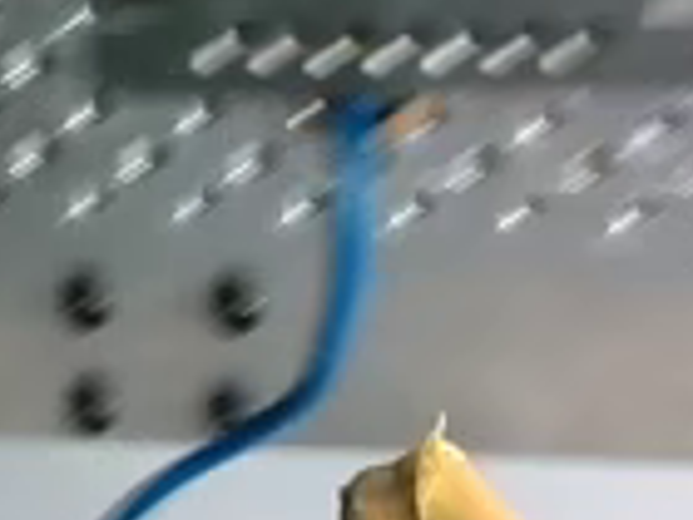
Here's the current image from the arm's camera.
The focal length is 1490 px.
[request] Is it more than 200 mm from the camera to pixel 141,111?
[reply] yes
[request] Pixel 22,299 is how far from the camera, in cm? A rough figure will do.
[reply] approx. 29 cm
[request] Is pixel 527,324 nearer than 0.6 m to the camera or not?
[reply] yes
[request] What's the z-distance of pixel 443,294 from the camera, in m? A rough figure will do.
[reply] approx. 0.30 m
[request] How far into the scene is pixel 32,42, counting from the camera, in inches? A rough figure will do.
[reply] approx. 10 in
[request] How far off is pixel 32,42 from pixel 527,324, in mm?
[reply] approx. 115 mm
